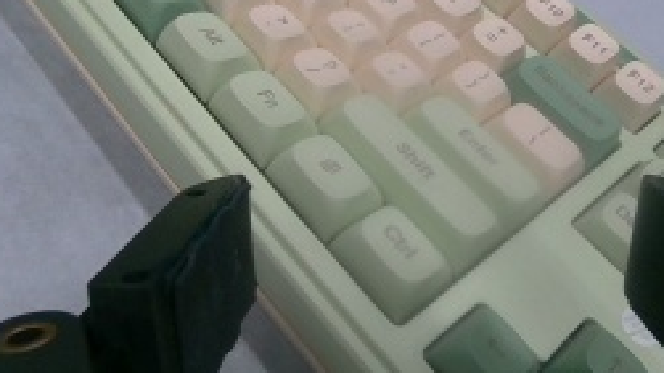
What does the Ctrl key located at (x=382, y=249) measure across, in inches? 0.9
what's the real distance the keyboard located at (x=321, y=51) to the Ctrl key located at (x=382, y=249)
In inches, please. 2.3
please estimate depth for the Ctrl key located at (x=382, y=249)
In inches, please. 4.8
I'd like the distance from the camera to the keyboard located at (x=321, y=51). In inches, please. 5.9
